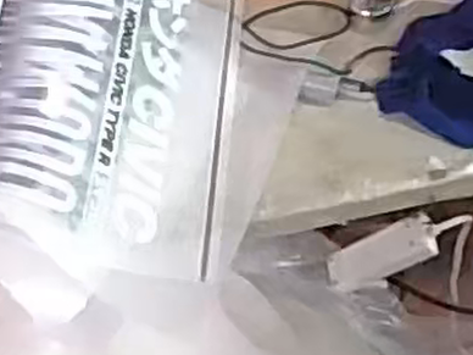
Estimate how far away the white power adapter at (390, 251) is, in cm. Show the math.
Endpoints: (329, 278), (440, 230)
Real size ≈ 12.3 cm
Size in the image = sqrt((440 - 329)^2 + (278 - 230)^2) = 121 px
Focal length ≈ 850 px
Depth = focal length * real size / size in the image = 850 * 12.3 / 121 = 86.4 cm
